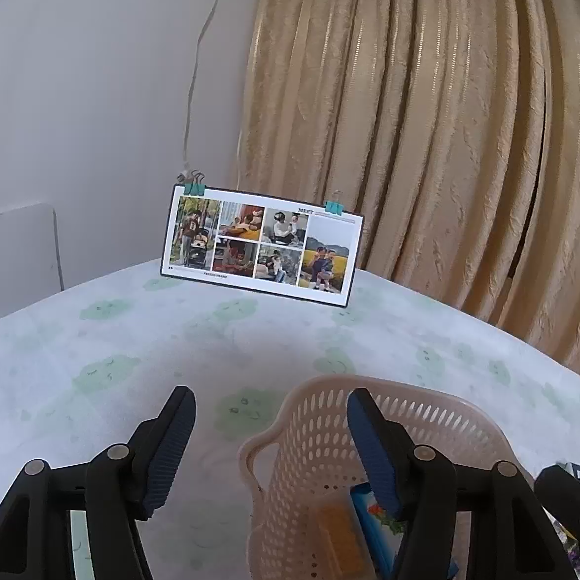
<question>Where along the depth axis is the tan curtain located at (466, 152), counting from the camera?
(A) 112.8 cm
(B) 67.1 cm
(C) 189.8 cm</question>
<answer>B</answer>
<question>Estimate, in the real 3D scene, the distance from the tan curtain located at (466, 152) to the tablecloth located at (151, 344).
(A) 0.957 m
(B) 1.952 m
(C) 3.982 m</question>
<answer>A</answer>
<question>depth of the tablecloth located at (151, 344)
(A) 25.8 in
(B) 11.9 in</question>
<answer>B</answer>
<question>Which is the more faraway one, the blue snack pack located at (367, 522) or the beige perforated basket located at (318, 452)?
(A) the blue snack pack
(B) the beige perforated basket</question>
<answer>B</answer>
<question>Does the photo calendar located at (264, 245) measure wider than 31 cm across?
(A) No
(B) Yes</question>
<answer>A</answer>
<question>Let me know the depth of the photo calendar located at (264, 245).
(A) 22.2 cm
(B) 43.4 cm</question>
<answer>B</answer>
